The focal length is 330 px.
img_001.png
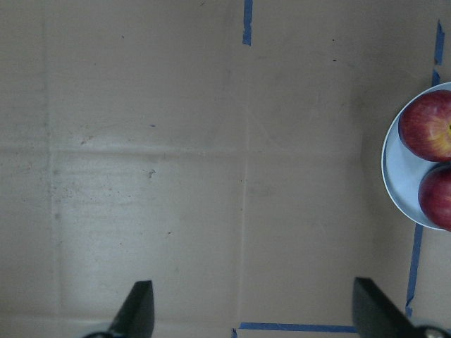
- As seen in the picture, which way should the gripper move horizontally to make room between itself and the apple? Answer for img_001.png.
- Left
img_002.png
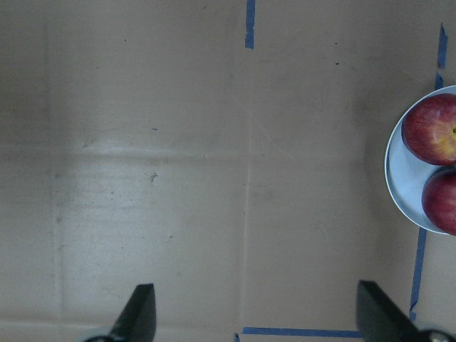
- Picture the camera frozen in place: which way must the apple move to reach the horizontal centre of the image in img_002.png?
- Left
